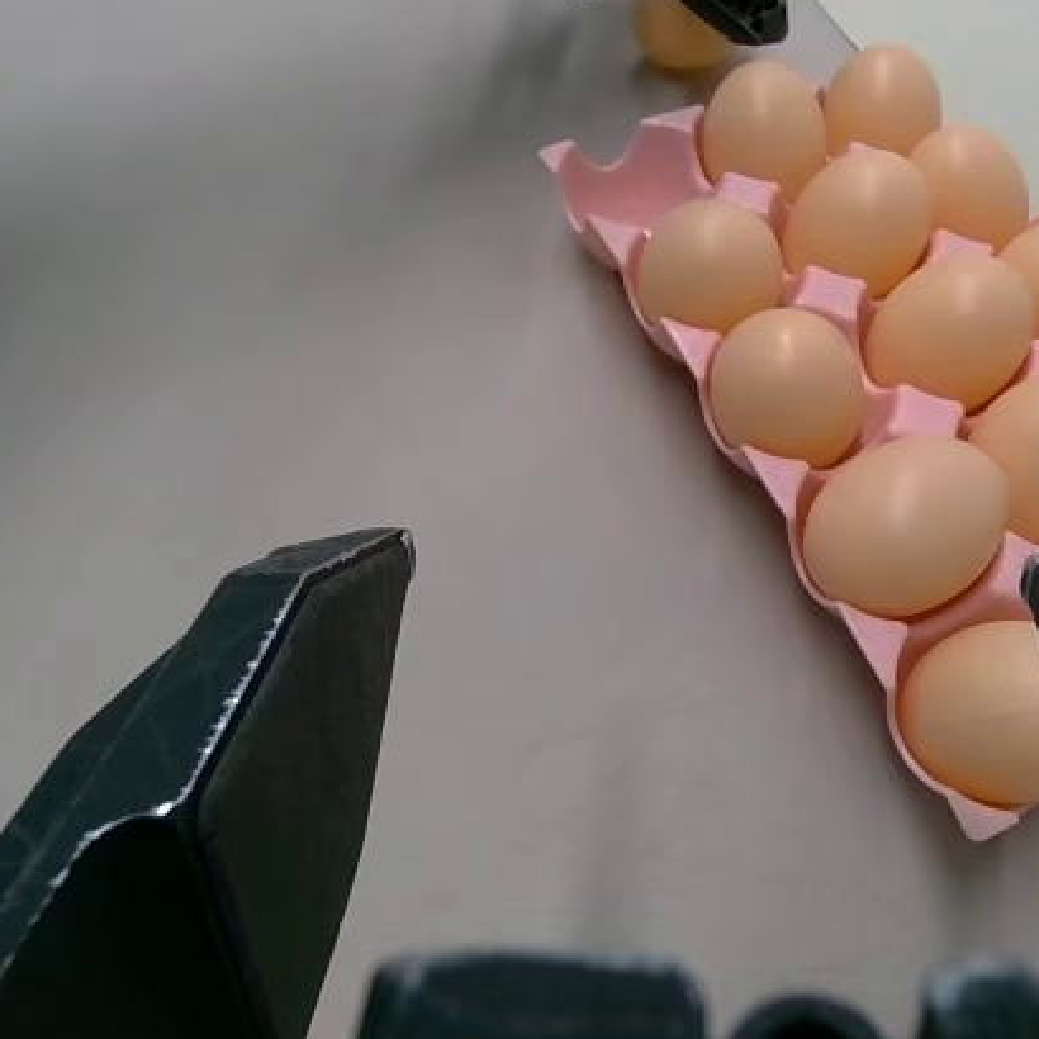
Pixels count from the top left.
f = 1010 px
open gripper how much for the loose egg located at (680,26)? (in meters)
0.023m
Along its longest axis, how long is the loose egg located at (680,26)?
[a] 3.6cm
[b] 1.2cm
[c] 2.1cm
a
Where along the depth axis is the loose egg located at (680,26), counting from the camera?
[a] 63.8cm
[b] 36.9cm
b
